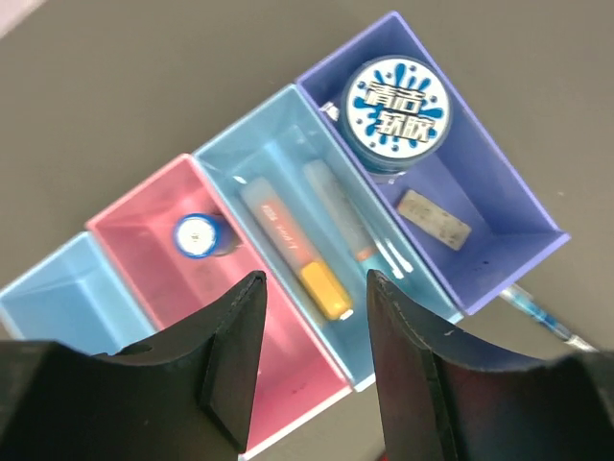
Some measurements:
2 cm forward along the gripper axis — would that still leave it short of the light blue bin at 71,300? Answer in JSON.

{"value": true}

How far must the jaws travel forward to reach the level of the marker at 259,194 in cm? Answer in JSON.

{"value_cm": 11.5}

Tell me which way, left or right, the TCP should go for the light blue bin at 71,300. Answer in JSON.

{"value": "left"}

How far forward, along the gripper's axis, is the pink bin at 301,381 from the tips of the jaws in cm? Answer in JSON.

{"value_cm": 0.7}

In which lateral direction, left or right, does the marker at 259,194 sit relative to the gripper? Answer in JSON.

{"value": "left"}

sideways offset the pink bin at 301,381 vs gripper
(Unit: cm) Answer in JSON. Use signs: + is left.

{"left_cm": 0.8}

